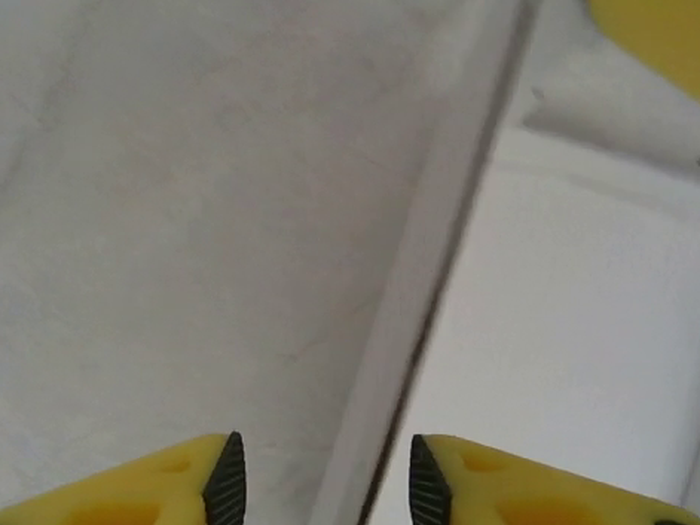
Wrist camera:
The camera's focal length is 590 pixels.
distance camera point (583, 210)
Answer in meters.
~0.242 meters
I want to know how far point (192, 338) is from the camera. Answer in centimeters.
~25.2 centimeters
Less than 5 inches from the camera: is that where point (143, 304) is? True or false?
false
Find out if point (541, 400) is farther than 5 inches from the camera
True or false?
true
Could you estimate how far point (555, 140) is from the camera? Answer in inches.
~9.5 inches
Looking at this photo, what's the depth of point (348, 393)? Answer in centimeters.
~25.0 centimeters
